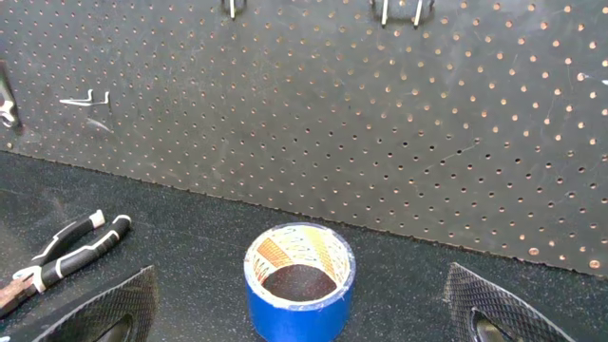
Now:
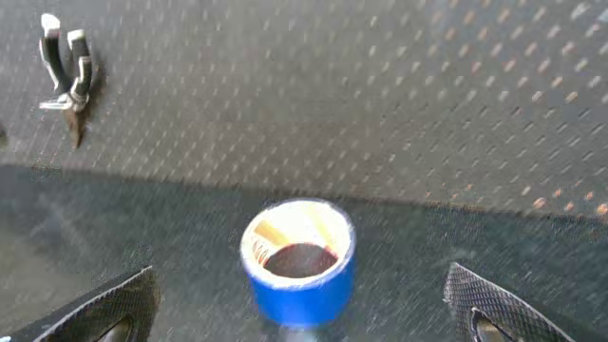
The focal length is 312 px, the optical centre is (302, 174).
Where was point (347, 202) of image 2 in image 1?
[347, 230]
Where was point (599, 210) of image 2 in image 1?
[591, 265]
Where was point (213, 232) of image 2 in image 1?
[214, 244]
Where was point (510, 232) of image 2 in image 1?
[503, 276]
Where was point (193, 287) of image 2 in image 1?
[190, 297]
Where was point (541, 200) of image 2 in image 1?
[535, 250]
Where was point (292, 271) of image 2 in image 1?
[289, 292]
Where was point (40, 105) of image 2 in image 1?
[61, 101]
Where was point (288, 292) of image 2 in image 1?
[287, 312]
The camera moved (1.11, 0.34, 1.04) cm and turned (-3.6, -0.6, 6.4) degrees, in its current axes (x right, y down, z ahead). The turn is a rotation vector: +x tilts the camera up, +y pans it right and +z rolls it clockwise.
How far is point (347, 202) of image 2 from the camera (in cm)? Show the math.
In image 1: (347, 230)
Lens distortion: small
Corrected for the turn = (347, 230) rotated by (3.6, 0.6, -6.4) degrees = (355, 205)
Parallax in x = 355 - 347 = 8 px, too small to triangulate
Depth by eye ~ 35.0 cm
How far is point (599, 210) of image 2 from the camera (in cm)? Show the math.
In image 1: (591, 265)
Lens distortion: small
Corrected for the turn = (591, 265) rotated by (3.6, 0.6, -6.4) degrees = (601, 212)
Parallax in x = 601 - 599 = 2 px, too small to triangulate
Depth by eye ~ 29.8 cm
